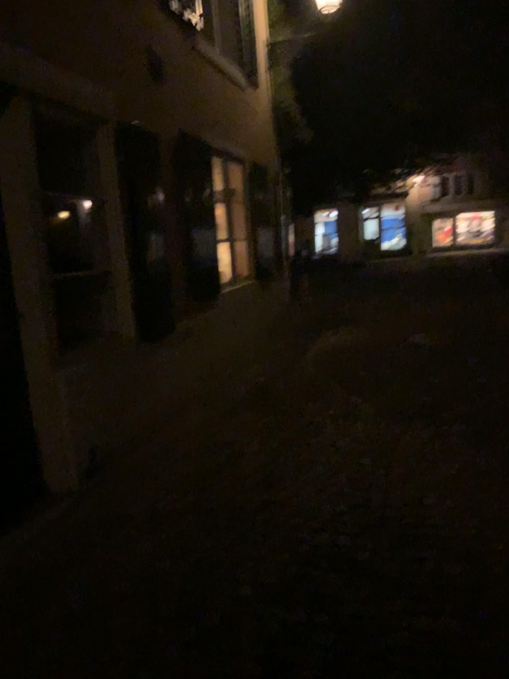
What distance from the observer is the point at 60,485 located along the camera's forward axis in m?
3.28

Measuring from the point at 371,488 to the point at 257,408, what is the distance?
4.82ft

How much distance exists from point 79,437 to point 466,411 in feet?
8.87

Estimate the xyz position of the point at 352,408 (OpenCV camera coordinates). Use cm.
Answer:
(77, 59, 443)

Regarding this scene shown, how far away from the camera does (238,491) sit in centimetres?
334

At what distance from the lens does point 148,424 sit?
13.7 ft

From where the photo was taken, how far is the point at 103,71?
12.2 feet

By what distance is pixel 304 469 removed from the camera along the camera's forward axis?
3578 mm

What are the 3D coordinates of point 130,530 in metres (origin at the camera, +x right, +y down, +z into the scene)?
(-0.64, 1.03, 2.95)

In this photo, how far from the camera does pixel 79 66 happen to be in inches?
137

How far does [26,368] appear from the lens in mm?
3205

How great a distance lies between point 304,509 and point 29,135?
2.50 m

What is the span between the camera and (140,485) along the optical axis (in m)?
3.44

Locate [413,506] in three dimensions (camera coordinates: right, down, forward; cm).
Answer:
(85, 93, 303)

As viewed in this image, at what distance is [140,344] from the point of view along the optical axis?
4.11 meters
